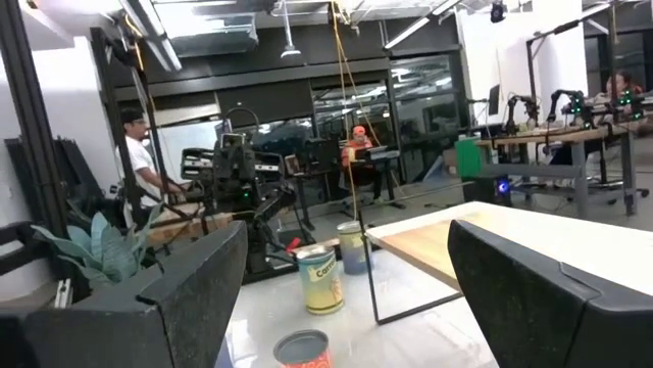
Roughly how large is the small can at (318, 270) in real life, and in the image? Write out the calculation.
Actual span ≈ 11.4 cm
Endpoints: (314, 245), (326, 313)
Apparent span = √((326 - 314)² + (313 - 245)²) = 69 px
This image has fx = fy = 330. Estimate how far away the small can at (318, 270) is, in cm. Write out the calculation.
Depth = focal length × actual span / apparent span = 330 × 11.4 / 69 = 54.5 cm
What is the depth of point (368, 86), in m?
4.666
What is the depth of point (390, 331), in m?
0.475
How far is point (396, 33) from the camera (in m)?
4.694
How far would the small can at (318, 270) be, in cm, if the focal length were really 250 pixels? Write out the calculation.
Depth = focal length × actual span / apparent span = 250 × 11.4 / 69 = 41.3 cm
